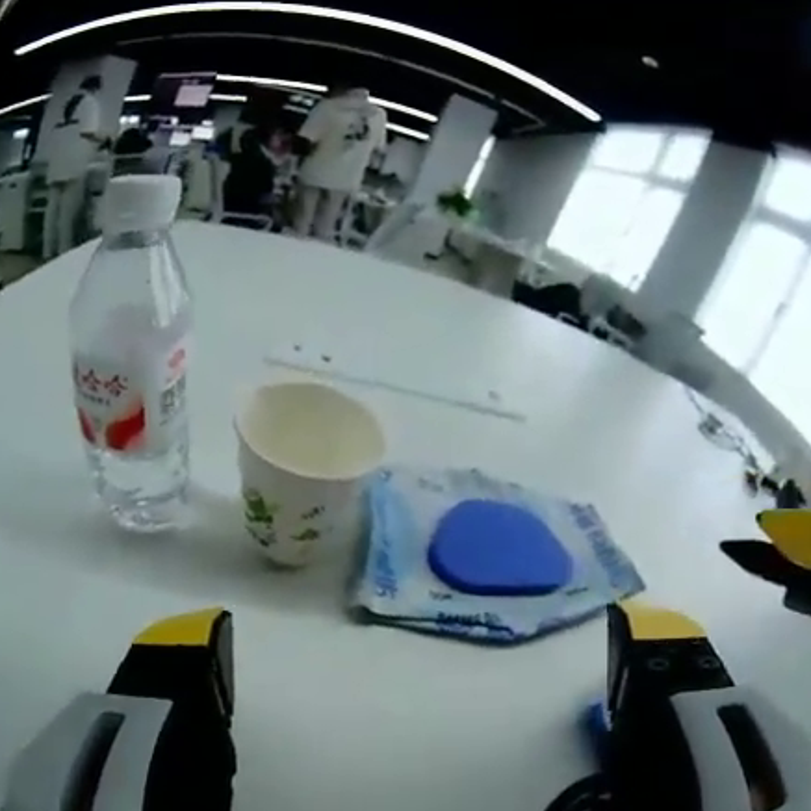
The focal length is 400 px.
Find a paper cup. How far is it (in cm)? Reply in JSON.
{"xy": [305, 474], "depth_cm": 15.2}
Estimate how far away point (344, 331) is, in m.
0.462
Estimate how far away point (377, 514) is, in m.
0.224
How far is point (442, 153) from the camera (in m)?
4.299
